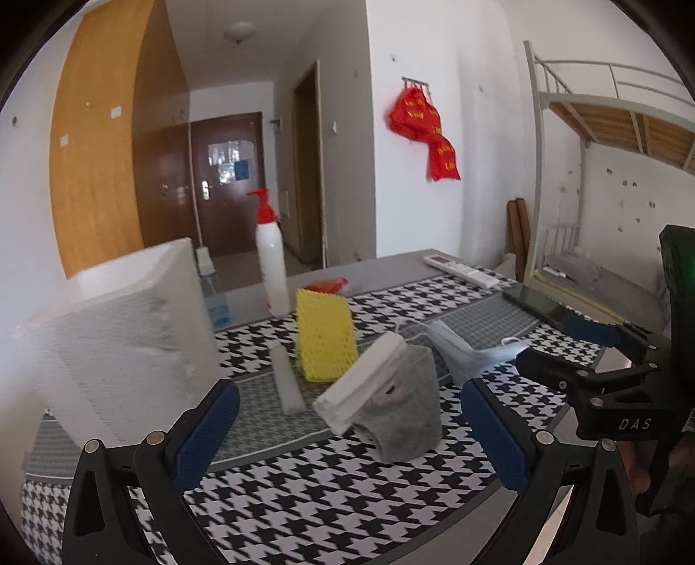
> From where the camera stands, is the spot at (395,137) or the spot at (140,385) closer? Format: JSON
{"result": "spot at (140,385)"}
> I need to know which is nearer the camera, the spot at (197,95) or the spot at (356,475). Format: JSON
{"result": "spot at (356,475)"}
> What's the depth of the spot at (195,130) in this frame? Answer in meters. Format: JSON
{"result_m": 2.63}
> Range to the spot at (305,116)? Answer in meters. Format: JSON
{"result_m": 2.26}
